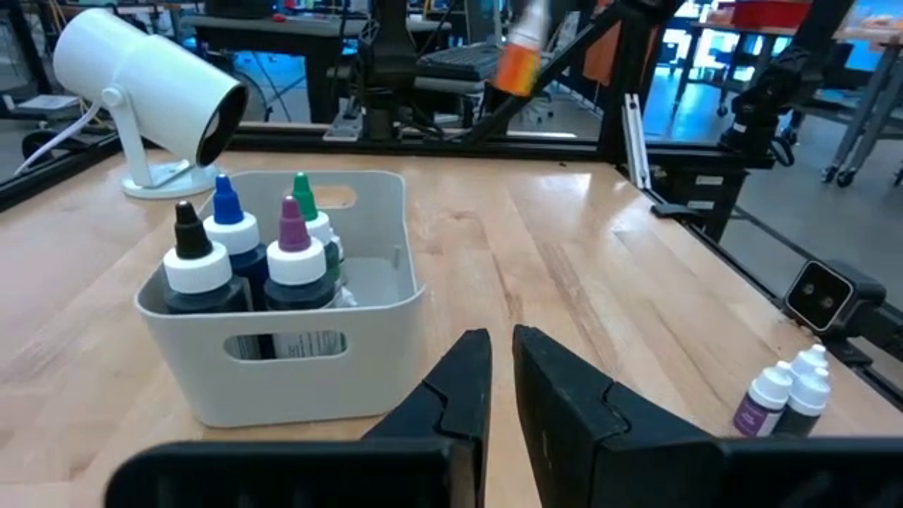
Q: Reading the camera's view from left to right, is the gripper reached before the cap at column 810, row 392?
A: yes
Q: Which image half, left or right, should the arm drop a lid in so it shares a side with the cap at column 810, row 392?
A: right
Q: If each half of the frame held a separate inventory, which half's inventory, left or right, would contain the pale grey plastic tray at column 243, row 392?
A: left
